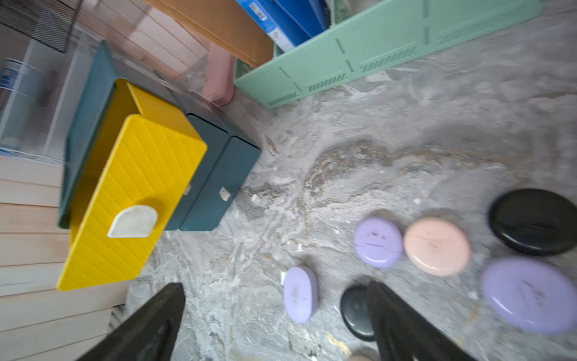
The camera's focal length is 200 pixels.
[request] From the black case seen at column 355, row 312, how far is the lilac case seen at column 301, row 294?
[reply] 2.5 inches
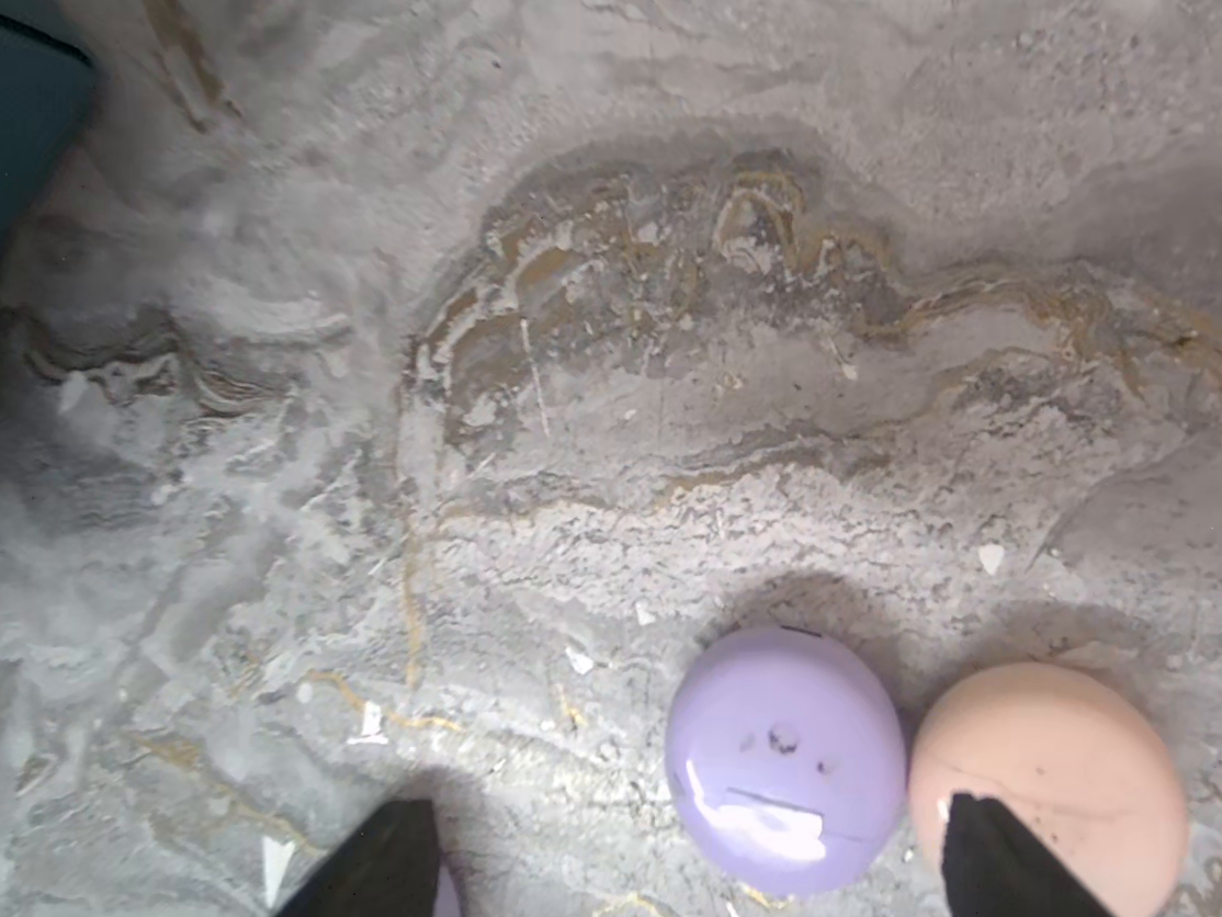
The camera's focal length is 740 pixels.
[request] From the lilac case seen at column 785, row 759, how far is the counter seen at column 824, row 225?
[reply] 4.0 inches
